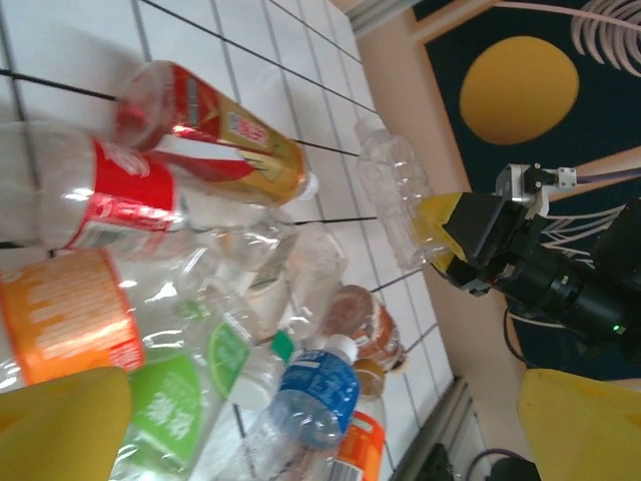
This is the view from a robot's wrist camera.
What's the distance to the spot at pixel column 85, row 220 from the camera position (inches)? 7.3 in
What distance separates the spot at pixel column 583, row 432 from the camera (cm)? 7.2 cm
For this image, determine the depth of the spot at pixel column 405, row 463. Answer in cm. 47.0 cm
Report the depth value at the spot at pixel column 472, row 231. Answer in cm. 32.4 cm
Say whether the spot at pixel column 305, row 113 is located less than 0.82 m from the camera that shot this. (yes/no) yes
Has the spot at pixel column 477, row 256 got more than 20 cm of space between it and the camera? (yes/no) yes
